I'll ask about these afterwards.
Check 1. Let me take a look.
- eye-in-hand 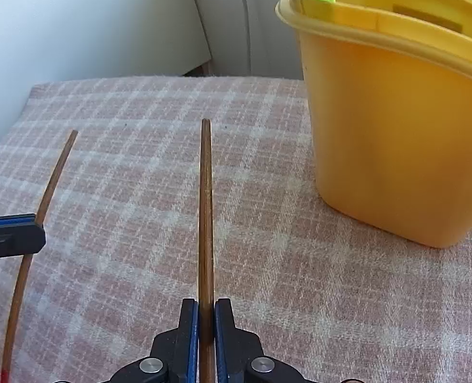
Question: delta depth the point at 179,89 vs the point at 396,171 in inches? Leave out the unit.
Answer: 6.9

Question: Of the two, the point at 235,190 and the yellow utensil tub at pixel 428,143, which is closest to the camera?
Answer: yellow utensil tub at pixel 428,143

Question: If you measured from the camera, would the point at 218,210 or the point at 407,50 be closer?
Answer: point at 407,50

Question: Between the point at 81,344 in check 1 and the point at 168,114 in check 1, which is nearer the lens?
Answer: point at 81,344 in check 1

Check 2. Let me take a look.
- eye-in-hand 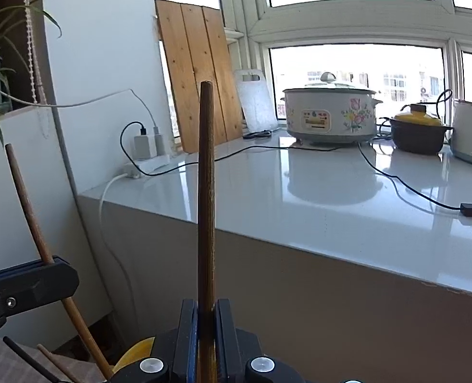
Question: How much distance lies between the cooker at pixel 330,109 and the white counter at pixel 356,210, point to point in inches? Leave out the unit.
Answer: 15.1

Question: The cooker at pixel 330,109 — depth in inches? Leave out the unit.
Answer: 26.1

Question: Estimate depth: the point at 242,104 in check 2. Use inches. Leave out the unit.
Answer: 37.2

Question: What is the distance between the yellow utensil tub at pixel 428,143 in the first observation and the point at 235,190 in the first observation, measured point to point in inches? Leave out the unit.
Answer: 5.5

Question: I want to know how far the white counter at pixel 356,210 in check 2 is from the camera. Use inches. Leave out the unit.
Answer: 13.9

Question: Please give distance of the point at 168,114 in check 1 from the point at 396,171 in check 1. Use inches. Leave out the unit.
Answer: 8.6

